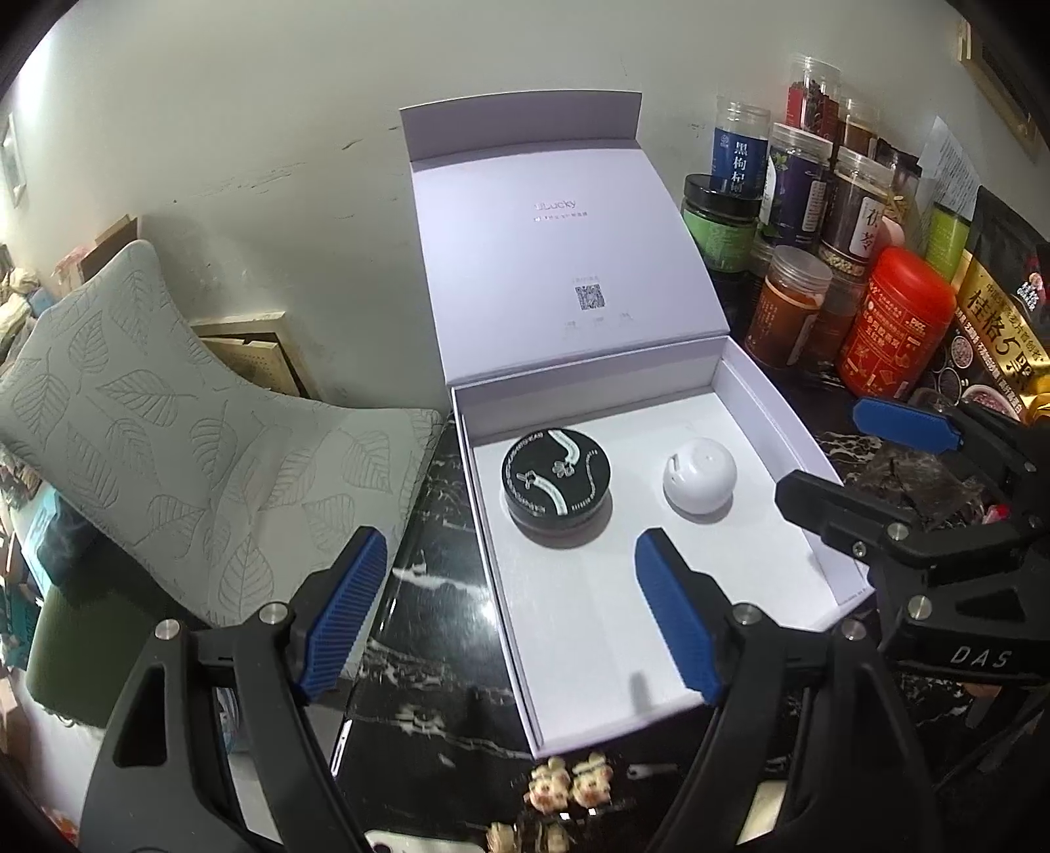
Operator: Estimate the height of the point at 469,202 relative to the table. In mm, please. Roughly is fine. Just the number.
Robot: 141
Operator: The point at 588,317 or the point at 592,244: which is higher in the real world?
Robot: point at 592,244
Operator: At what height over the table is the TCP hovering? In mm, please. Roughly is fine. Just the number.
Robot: 123
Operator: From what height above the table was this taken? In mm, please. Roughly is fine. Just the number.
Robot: 244
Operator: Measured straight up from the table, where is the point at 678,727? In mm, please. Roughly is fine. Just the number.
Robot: 0
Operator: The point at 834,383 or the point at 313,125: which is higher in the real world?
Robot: point at 313,125
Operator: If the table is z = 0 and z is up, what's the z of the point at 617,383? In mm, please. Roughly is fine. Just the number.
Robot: 33
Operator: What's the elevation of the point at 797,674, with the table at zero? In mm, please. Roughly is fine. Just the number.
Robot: 166
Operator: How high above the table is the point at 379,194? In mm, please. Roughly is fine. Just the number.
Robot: 109
